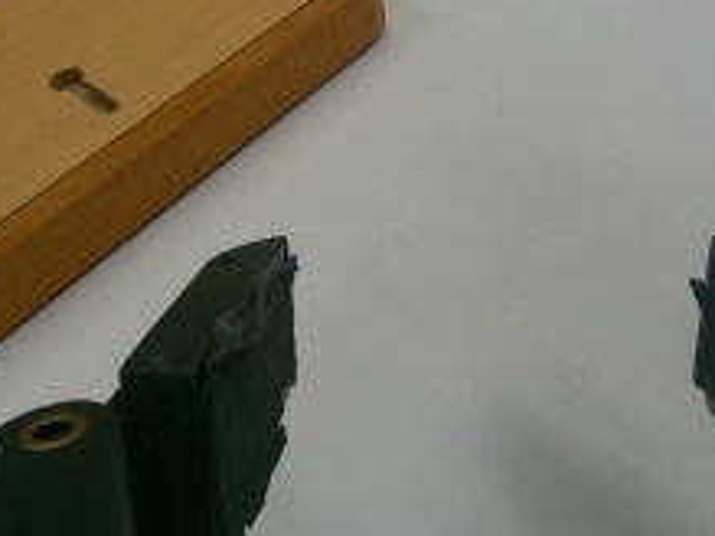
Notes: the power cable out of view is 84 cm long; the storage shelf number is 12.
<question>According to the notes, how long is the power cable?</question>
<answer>84 cm</answer>
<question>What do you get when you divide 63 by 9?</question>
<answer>Dividing 63 by 9 gives 7.</answer>
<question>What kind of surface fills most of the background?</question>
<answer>A plain, pale grey-white surface</answer>
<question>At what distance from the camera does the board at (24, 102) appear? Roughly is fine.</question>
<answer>20 centimetres.</answer>
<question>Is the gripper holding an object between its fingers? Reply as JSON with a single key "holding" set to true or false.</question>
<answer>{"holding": false}</answer>
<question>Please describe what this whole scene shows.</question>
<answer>Part of a wooden board with a darker brown edge lies on a plain pale surface at the upper left. Dark gripper fingers with ragged, worn pads reach in from the lower left and the right edge. The space between the fingers is empty.</answer>
